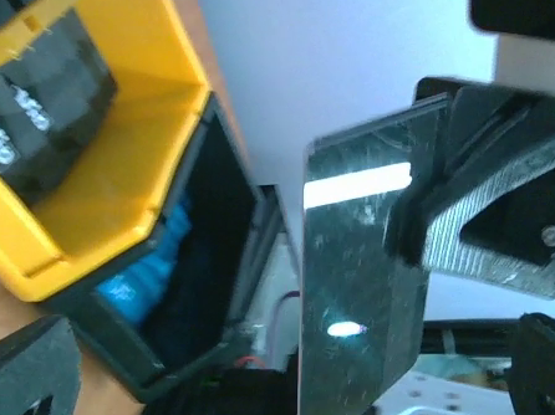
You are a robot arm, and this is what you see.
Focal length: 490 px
(1) Hit the card at <370, 277> sideways toward the nearest side edge of the frame. Which way is that, right or left?
Solution: Right
(2) If a pan meant to centre the card at <370, 277> went the wrong way, which edge of the view would the card at <370, 277> drift toward, right or left?
Solution: Right
